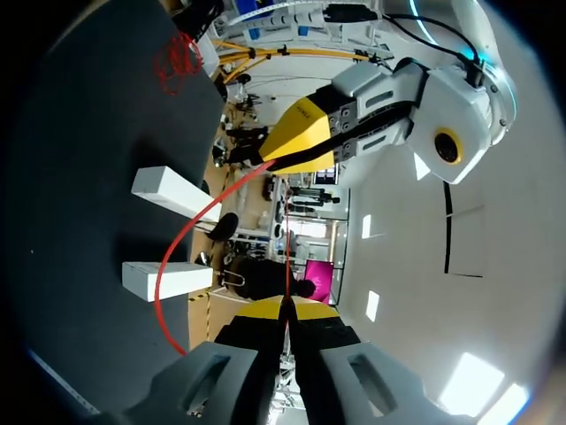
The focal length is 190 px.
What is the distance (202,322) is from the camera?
6.123 feet

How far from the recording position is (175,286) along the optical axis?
0.37m

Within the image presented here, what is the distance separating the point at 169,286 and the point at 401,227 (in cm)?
316.5

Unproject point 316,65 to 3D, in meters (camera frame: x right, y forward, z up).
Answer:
(0.356, 1.755, 1.908)

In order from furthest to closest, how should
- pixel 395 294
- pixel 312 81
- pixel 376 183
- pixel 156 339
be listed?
pixel 376 183
pixel 395 294
pixel 312 81
pixel 156 339

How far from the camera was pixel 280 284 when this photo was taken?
1578 millimetres

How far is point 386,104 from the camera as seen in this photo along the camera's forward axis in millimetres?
99

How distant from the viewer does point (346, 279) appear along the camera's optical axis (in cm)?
559.6

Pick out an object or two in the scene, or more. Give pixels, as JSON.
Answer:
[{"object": "strap", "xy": [164, 263]}]

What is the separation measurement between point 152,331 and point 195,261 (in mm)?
1548

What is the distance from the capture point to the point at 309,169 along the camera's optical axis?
0.14 meters

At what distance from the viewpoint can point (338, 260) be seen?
597.3cm

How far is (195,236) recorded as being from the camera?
1788 millimetres

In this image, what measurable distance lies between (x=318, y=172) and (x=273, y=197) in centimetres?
87.6

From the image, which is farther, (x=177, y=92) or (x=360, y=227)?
(x=360, y=227)

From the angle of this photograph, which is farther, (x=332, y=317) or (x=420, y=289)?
(x=420, y=289)

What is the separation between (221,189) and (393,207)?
2.95 meters

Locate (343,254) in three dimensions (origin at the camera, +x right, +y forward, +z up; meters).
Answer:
(1.871, 5.995, -1.268)
